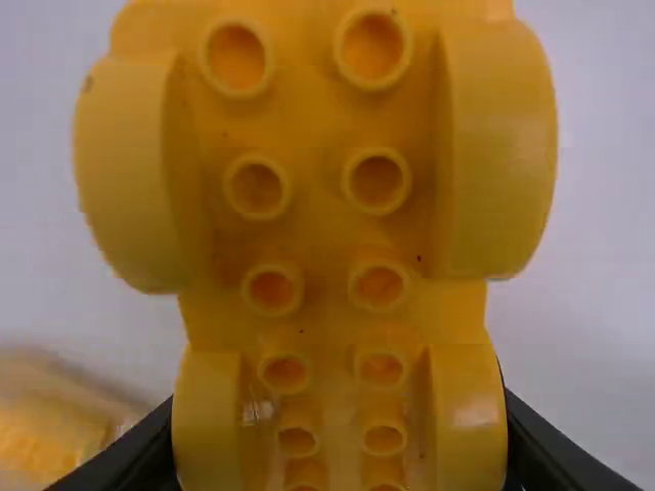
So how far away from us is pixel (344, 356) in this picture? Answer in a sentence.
Along the camera's viewing axis, pixel (344, 356) is 75 millimeters out.

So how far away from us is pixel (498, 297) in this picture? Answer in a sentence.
Along the camera's viewing axis, pixel (498, 297) is 190 millimeters out.

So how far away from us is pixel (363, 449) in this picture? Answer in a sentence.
Along the camera's viewing axis, pixel (363, 449) is 79 millimeters out.

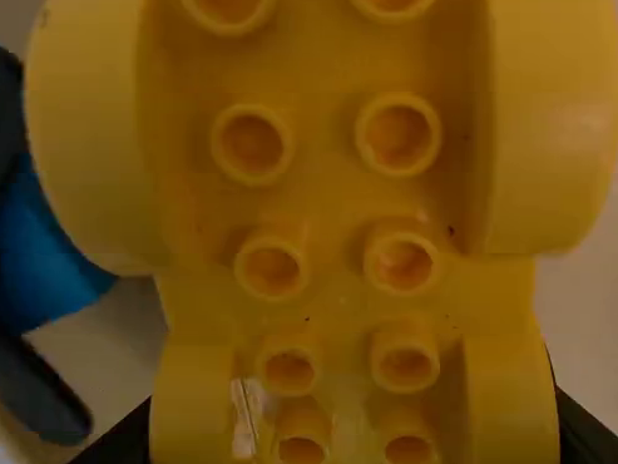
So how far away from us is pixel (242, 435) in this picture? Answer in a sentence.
Along the camera's viewing axis, pixel (242, 435) is 74 millimeters out.

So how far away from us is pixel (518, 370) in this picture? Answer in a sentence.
Along the camera's viewing axis, pixel (518, 370) is 63 millimeters out.

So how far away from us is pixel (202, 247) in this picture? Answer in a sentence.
Along the camera's viewing axis, pixel (202, 247) is 62 millimeters out.

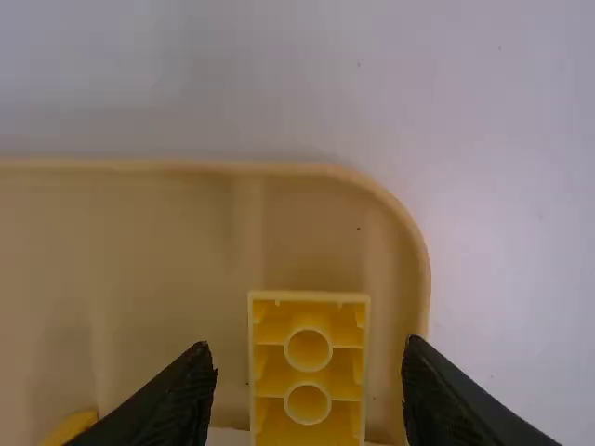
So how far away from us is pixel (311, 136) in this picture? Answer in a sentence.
Along the camera's viewing axis, pixel (311, 136) is 113 millimeters out.

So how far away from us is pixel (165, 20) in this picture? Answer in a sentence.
Along the camera's viewing axis, pixel (165, 20) is 112 millimeters out.

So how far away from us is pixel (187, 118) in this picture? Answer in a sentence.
Along the camera's viewing axis, pixel (187, 118) is 116 millimeters out.

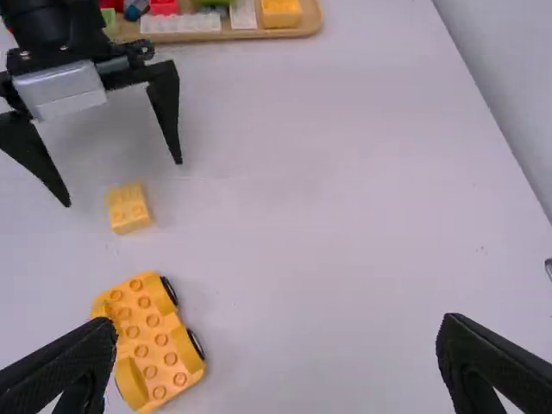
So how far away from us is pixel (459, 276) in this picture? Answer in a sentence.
Along the camera's viewing axis, pixel (459, 276) is 317 millimeters out.

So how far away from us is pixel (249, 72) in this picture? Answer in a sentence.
Along the camera's viewing axis, pixel (249, 72) is 403 millimeters out.

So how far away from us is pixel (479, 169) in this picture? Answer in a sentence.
Along the camera's viewing axis, pixel (479, 169) is 372 millimeters out.

